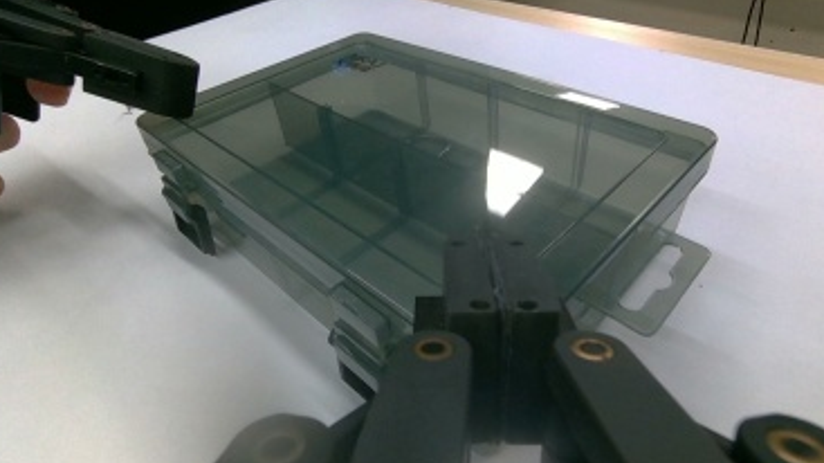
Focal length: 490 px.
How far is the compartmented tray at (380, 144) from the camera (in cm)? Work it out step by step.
Real size ≈ 20.1 cm
Edge pixels: (194, 242), (712, 145)
Size in the image = √((712 − 194)² + (242 − 145)²) = 527 px
Distance = focal length × real size / size in the image = 490 × 20.1 / 527 = 18.7 cm
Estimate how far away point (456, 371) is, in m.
0.065
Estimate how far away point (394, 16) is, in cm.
44.0
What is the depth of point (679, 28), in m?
1.335
